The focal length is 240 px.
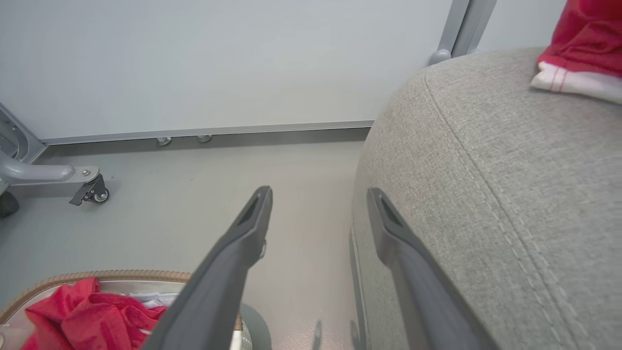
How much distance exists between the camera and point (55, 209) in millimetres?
531

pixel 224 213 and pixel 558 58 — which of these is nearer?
pixel 558 58

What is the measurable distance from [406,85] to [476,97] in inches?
2.97

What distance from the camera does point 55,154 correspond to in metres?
0.648

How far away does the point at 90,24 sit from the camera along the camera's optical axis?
0.393 meters

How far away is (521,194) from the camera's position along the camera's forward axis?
4.54 inches

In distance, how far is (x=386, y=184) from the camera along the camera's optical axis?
198 mm

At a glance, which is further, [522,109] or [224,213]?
[224,213]

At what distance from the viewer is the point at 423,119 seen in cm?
18.5

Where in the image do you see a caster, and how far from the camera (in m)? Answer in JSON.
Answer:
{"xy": [87, 187], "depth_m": 0.498}

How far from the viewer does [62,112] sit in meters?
0.518

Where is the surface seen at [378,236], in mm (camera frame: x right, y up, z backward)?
(25, -23, -88)

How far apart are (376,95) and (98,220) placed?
0.669 m

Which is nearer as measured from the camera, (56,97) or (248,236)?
(248,236)

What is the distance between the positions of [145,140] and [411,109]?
735 millimetres

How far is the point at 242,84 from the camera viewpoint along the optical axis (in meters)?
0.491

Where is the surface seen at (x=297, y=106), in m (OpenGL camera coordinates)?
(-0.029, 0.153, -0.534)

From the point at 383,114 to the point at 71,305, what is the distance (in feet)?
1.325
